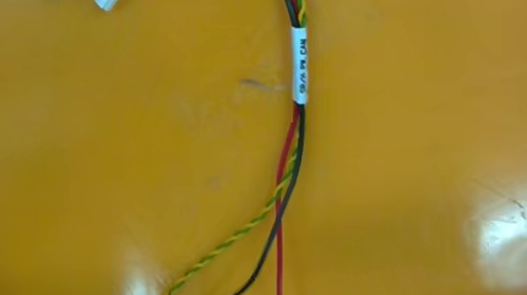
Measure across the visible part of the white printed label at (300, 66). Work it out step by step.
Physical size ≈ 2.4 cm
Edge pixels: (299, 28), (301, 103)
Apparent size = √((301 - 299)² + (103 - 28)²) = 75 px
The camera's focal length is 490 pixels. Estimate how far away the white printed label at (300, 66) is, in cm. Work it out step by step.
Depth = focal length × physical size / apparent size = 490 × 2.4 / 75 = 15.7 cm
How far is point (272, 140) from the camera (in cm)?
16.6
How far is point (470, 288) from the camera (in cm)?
19.0
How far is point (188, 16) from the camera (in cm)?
15.1
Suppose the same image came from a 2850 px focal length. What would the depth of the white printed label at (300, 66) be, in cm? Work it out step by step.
Depth = focal length × physical size / apparent size = 2850 × 2.4 / 75 = 91.2 cm
